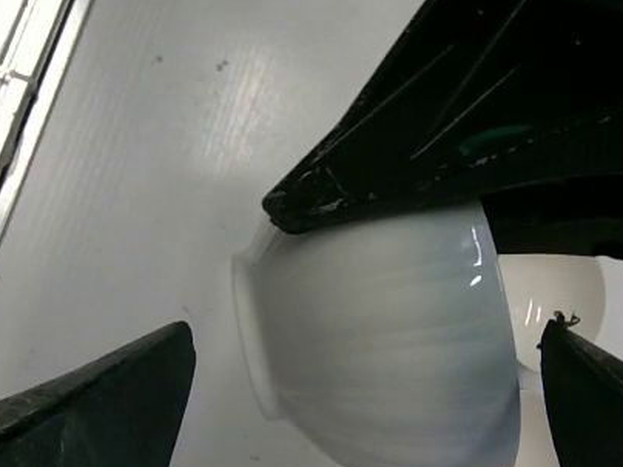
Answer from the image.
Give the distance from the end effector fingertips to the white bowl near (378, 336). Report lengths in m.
0.008

